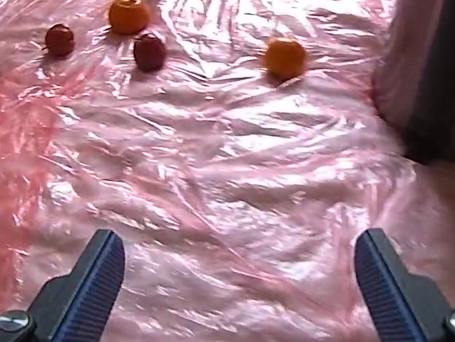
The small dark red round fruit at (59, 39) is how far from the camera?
About 16.1 in
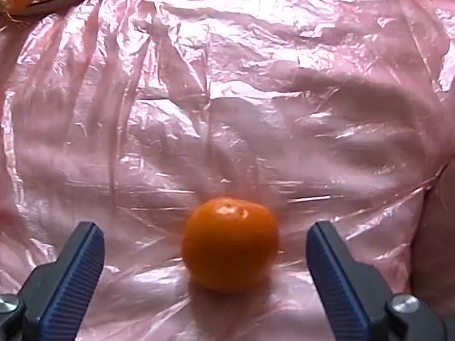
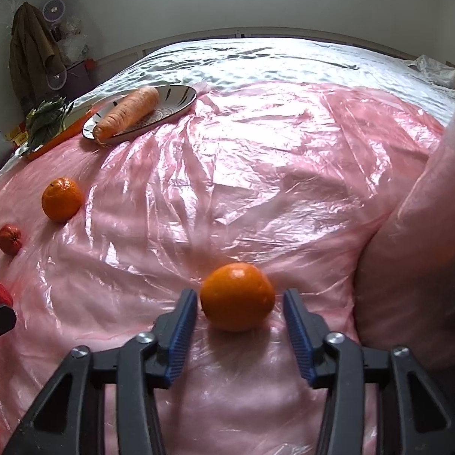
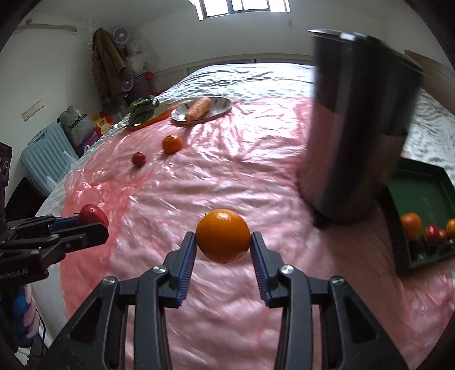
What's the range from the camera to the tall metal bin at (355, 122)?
About 4.3 in
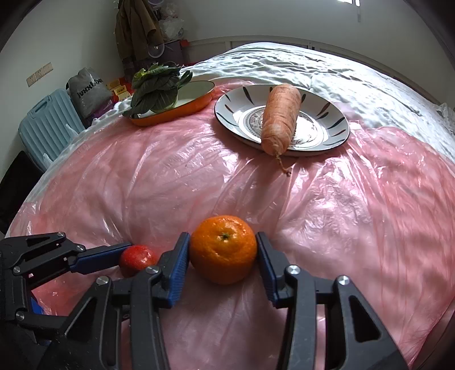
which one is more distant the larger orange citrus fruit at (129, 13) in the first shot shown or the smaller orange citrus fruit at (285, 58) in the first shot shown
The larger orange citrus fruit
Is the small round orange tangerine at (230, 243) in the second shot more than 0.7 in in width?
Yes
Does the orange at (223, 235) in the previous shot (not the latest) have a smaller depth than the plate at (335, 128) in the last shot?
Yes
